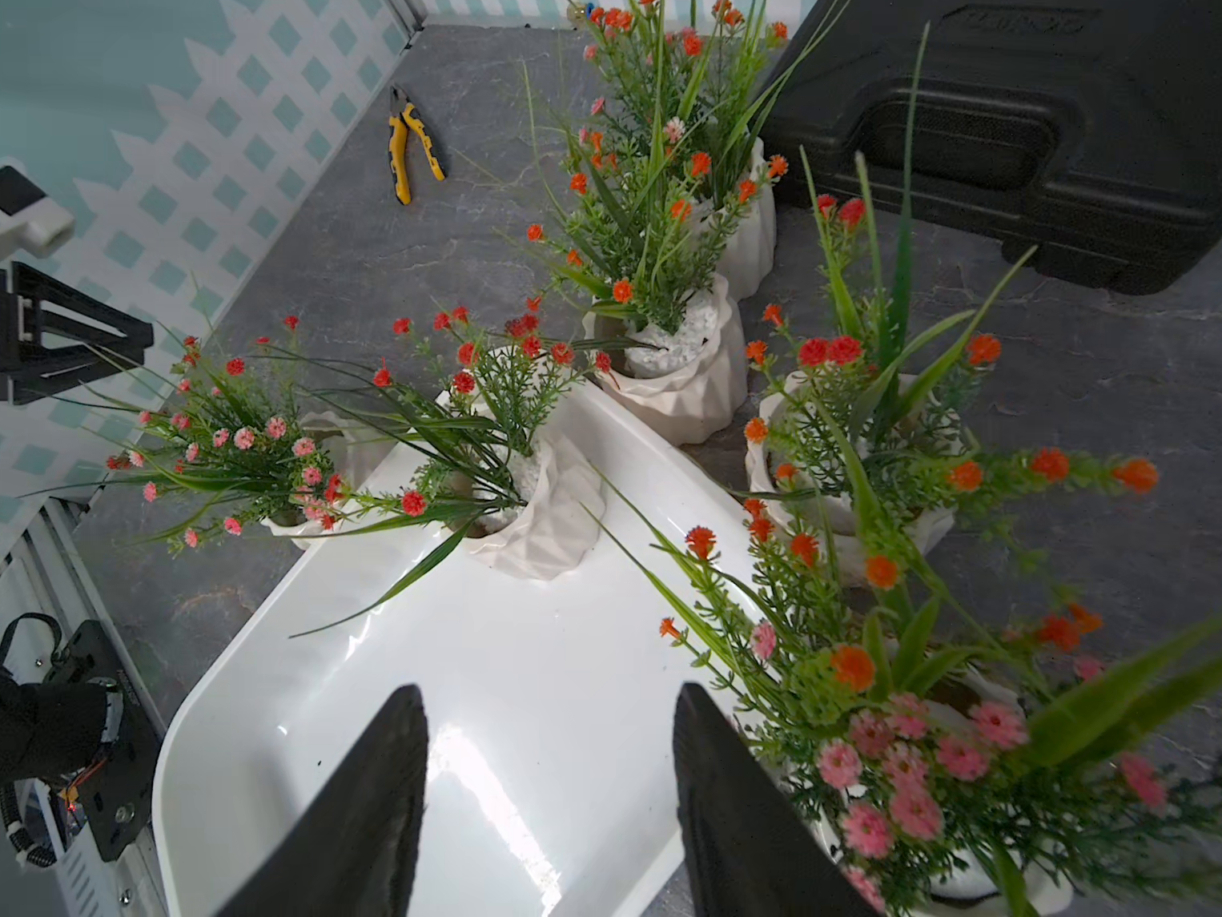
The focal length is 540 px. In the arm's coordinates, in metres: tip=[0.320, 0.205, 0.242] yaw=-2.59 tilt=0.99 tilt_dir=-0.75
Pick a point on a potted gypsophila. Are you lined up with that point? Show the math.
Potted gypsophila: at (978, 791)
Spot straight below the gripper: (720, 724)
Error right in the picture ≈ 0.078 m
Error up in the picture ≈ -0.013 m
Picture right, in the arm's axes = (cos(yaw), sin(yaw)) = (cos(-2.59), sin(-2.59)) = (-0.852, -0.524)
Picture up, in the arm's axes = (-sin(yaw), cos(yaw)) = (0.524, -0.852)
Move = error right × picture right + error up × picture up = 0.078 × (-0.852, -0.524) + (-0.013) × (0.524, -0.852) = (-0.073, -0.030) m
Target = tip + move = (0.320, 0.205) + (-0.073, -0.030) = (0.247, 0.175) m
Distance to move = √((-0.073)² + (-0.030)²) = 0.079 m
Lined up (within 0.02 m)? 0.079 ≥ 0.02, so no
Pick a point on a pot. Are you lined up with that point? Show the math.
Pot: at (685, 404)
Spot straight below the gripper: (720, 724)
Error right in the picture ≈ 0.007 m, after correcting for the viewing angle (in raw pixels, the point is left of the landing spot)
Error up in the picture ≈ 0.147 m
Picture right, in the arm's axes = (cos(yaw), sin(yaw)) = (cos(-2.59), sin(-2.59)) = (-0.852, -0.524)
Picture up, in the arm's axes = (-sin(yaw), cos(yaw)) = (0.524, -0.852)
Move = error right × picture right + error up × picture up = 0.007 × (-0.852, -0.524) + 0.147 × (0.524, -0.852) = (0.071, -0.129) m
Target = tip + move = (0.320, 0.205) + (0.071, -0.129) = (0.391, 0.076) m
Distance to move = √(0.071² + (-0.129)²) = 0.147 m
Lined up (within 0.02 m)? 0.147 ≥ 0.02, so no
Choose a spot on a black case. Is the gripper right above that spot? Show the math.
Black case: at (1117, 78)
Spot straight below the gripper: (720, 724)
Error right in the picture ≈ 0.229 m
Error up in the picture ≈ 0.257 m
Picture right, in the arm's axes = (cos(yaw), sin(yaw)) = (cos(-2.59), sin(-2.59)) = (-0.852, -0.524)
Picture up, in the arm's axes = (-sin(yaw), cos(yaw)) = (0.524, -0.852)
Move = error right × picture right + error up × picture up = 0.229 × (-0.852, -0.524) + 0.257 × (0.524, -0.852) = (-0.060, -0.339) m
Target = tip + move = (0.320, 0.205) + (-0.060, -0.339) = (0.260, -0.134) m
Distance to move = √((-0.060)² + (-0.339)²) = 0.344 m
Lined up (within 0.02 m)? 0.344 ≥ 0.02, so no
